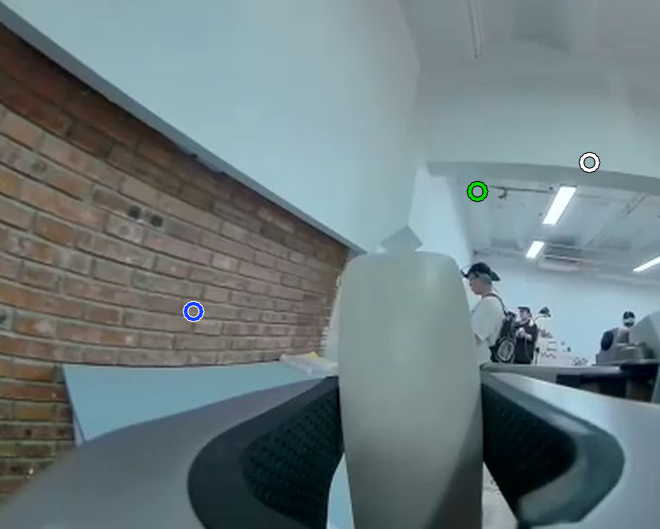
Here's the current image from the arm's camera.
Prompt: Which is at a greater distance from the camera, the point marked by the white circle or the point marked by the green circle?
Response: point marked by the green circle

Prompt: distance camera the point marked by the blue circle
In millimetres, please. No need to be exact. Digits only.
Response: 901

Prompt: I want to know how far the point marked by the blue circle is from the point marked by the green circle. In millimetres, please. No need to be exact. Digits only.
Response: 3852

